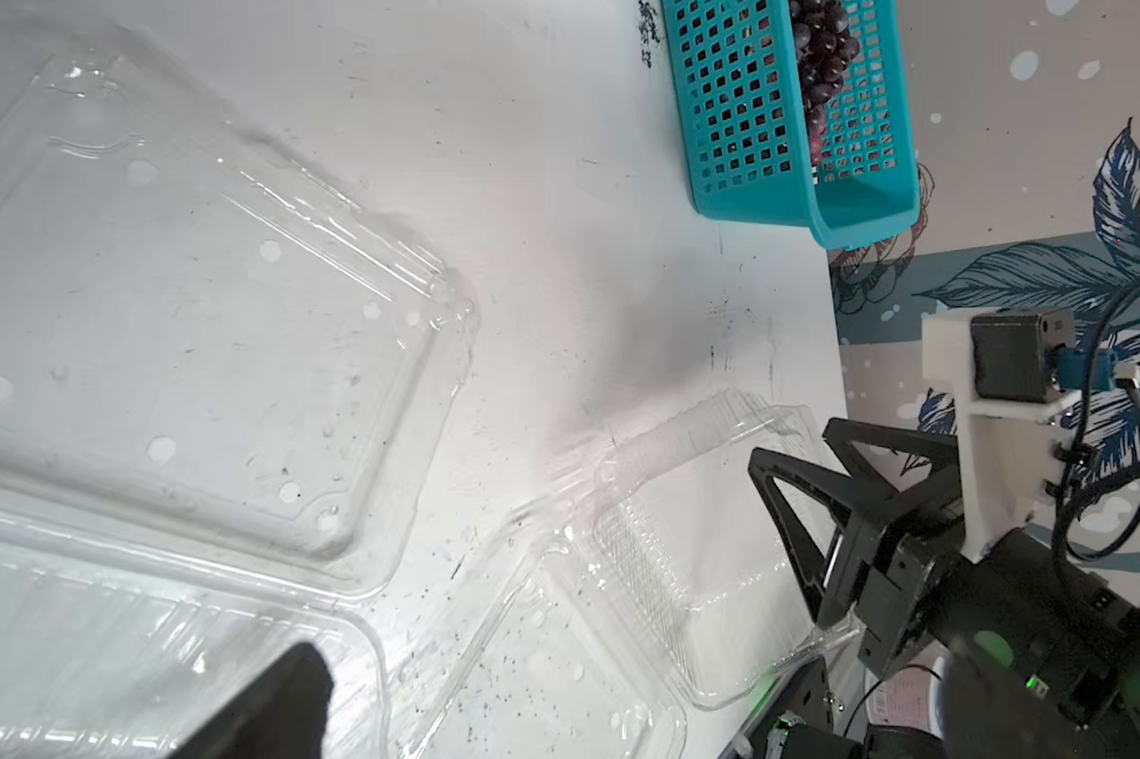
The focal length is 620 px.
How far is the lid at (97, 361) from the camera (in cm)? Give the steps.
Real span ≈ 13.9 cm
Opposite edges: (50, 515), (185, 78)
Span in the image = √((185 - 50)² + (515 - 78)²) = 457 px
Distance from the camera = focal length · real span / span in the image = 620 · 13.9 / 457 = 18.9 cm
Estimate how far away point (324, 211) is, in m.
0.255
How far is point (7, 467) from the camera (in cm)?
17.8
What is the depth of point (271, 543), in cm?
22.9
